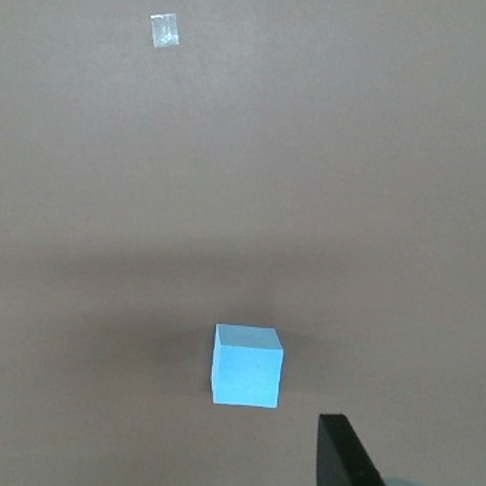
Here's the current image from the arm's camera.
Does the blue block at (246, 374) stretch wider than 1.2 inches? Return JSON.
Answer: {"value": true}
